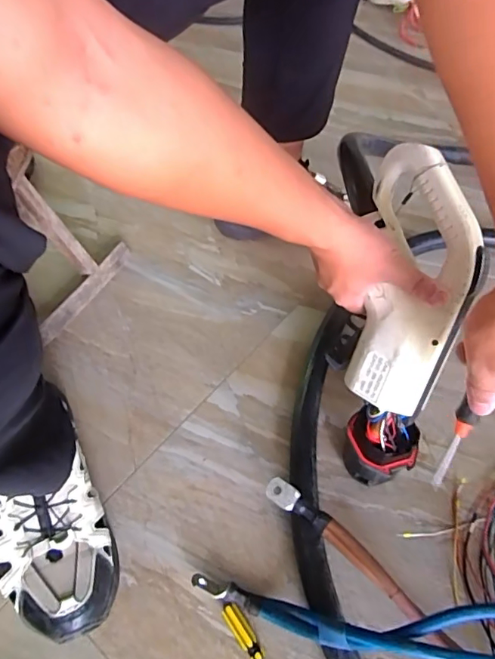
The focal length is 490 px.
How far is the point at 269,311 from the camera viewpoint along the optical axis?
2.307 feet

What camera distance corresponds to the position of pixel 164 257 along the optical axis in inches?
30.16

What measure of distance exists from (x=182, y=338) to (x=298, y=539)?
0.962 feet

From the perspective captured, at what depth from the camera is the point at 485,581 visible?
0.514m

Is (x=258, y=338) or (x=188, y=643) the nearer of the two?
(x=188, y=643)

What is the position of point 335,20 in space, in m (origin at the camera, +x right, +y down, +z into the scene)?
(0.100, -0.354, 0.549)

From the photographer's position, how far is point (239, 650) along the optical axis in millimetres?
470

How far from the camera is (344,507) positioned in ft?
1.804

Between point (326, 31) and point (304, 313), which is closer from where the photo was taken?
point (326, 31)

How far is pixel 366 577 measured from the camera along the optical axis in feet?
1.681

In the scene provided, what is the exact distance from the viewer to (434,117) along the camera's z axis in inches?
41.35

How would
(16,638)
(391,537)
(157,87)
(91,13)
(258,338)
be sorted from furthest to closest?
(258,338) > (391,537) > (16,638) > (157,87) > (91,13)

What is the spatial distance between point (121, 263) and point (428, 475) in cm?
51.4

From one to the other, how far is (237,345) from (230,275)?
0.425 ft

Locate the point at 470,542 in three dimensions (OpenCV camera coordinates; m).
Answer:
(0.239, 0.229, 0.539)

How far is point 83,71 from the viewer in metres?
0.234

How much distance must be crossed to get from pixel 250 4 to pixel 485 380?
0.486 meters

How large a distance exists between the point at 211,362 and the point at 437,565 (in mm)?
342

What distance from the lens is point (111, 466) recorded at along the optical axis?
0.570 m

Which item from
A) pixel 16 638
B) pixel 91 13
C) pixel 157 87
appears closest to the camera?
pixel 91 13

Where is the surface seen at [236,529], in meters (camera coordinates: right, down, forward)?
(-0.012, 0.216, 0.537)

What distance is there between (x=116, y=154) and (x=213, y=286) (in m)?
0.469

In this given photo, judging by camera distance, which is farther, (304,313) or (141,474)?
(304,313)
